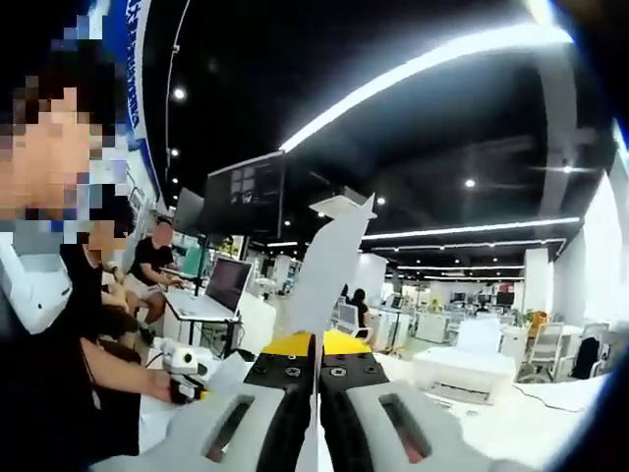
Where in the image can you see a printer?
(472, 369)

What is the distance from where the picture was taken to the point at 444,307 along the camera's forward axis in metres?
4.64

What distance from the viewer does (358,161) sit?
9.284 ft

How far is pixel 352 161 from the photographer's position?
9.422 ft

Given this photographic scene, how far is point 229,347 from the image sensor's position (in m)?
0.85

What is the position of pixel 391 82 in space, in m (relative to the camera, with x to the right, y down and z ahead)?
(0.565, -1.161, 1.124)

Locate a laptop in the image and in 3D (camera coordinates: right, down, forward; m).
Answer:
[221, 285], at (-0.450, 0.223, 0.910)

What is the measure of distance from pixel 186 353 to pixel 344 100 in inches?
73.88

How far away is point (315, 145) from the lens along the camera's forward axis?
2.68m

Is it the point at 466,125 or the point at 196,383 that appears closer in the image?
the point at 196,383

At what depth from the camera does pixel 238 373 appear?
1.010 feet

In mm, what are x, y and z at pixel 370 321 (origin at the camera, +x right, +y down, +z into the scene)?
(907, 1347, 3150)

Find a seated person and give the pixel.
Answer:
(157,261)

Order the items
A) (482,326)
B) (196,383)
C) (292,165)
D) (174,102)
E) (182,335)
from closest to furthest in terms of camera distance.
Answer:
(196,383)
(482,326)
(182,335)
(174,102)
(292,165)

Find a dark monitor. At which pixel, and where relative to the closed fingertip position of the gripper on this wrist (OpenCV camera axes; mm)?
(246, 197), offset (-319, -244, 750)

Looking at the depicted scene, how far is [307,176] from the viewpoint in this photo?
3449 millimetres

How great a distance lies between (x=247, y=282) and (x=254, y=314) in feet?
4.88

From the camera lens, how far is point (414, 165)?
2583 mm

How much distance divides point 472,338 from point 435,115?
2.20 m

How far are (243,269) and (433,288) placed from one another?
18.487 ft

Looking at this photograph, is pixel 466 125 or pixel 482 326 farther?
pixel 466 125
